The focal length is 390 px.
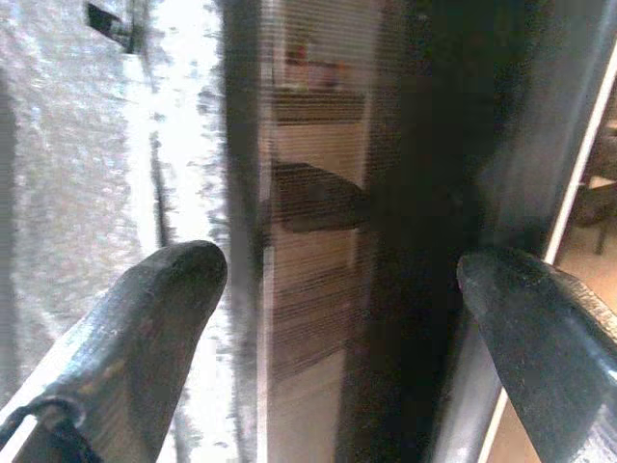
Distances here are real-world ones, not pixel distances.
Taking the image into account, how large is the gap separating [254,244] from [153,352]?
4.7 centimetres

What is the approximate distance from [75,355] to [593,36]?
0.379ft

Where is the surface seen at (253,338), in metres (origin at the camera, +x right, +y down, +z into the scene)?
(-0.017, 0.033, 0.115)

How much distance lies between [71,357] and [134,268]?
0.019 meters

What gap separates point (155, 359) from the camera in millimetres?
64

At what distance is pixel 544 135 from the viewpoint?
9.7 centimetres

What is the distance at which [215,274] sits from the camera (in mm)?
90

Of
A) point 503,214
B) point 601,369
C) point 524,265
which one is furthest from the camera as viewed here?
point 503,214

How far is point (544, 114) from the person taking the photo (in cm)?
9.7

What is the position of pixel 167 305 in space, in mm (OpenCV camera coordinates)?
(-26, 14, 70)

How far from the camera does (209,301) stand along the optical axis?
0.089 m

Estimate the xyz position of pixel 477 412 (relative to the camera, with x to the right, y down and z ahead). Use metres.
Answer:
(0.051, 0.055, 0.116)

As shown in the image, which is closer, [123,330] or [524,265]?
[123,330]

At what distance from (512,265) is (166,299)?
0.072m

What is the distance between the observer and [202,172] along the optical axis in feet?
0.362

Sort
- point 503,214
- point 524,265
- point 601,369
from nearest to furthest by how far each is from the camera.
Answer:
1. point 601,369
2. point 524,265
3. point 503,214

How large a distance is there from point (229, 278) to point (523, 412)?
3.00 inches

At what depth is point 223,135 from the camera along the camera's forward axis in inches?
4.00

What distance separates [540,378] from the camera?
0.213 ft

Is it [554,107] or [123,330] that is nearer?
[123,330]

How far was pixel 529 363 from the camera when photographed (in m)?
0.071
